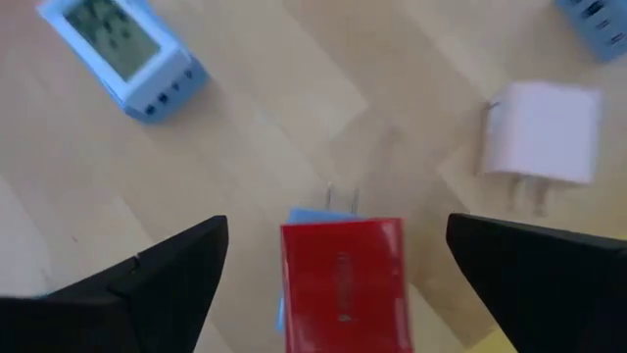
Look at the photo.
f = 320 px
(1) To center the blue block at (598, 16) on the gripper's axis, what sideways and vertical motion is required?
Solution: 13.2 cm right and 7.5 cm up
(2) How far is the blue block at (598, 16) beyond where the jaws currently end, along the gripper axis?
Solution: 8.1 cm
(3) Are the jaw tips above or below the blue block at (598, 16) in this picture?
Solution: below
